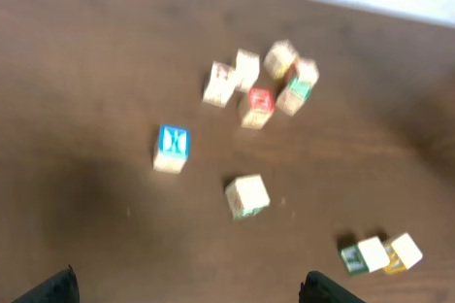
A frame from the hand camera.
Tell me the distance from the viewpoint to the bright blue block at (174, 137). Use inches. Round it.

12 inches.

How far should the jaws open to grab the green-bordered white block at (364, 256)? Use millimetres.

42 millimetres.

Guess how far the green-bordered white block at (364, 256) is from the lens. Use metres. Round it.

0.32 metres.

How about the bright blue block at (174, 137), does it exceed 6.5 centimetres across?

No.

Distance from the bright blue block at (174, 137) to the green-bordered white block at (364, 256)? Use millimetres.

226 millimetres.

